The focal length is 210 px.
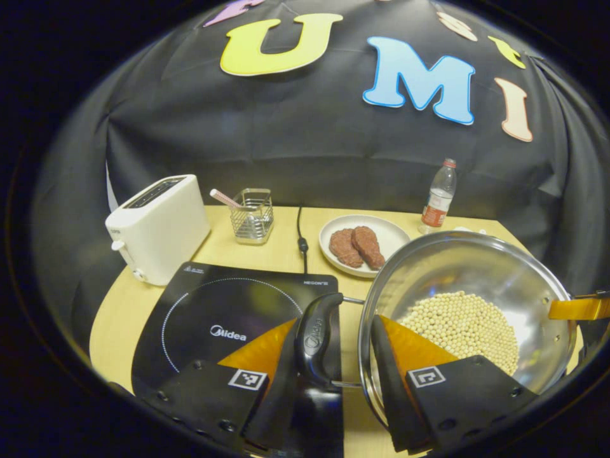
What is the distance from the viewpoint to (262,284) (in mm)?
297

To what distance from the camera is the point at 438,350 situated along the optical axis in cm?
7.4

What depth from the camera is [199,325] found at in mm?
224

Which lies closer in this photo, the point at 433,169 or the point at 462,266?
the point at 462,266

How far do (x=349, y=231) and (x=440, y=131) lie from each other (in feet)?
1.481

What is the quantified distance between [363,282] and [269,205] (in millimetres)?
323

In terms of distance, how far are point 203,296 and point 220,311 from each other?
1.80 inches

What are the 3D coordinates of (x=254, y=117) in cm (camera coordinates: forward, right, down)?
(47.3, -15.2, -34.7)

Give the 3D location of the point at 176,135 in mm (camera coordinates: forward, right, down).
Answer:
(478, -414, -326)

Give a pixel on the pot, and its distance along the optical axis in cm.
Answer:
(467, 318), 16.2 cm

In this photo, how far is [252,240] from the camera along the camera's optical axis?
46.6cm

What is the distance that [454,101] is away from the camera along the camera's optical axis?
1.213 feet

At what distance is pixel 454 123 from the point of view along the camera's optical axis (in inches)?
16.33

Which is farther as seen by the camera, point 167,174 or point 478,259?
point 167,174

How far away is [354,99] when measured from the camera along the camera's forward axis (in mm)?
435

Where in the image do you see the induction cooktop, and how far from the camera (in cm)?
(225, 312), 25.0 cm

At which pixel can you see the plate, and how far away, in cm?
[394, 240], 45.9 cm

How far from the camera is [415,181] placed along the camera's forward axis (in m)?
0.550

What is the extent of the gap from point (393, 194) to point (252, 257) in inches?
18.18

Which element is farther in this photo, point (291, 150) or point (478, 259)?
point (291, 150)
